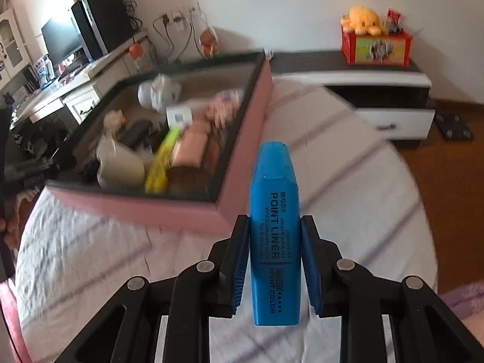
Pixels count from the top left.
**Let's figure out how wide the blue highlighter at x=273, y=208 is. I need it in centimetres.**
2.3 centimetres

**Need to know the nearer one: the low TV stand at x=375, y=87 or the blue highlighter at x=273, y=208.**
The blue highlighter

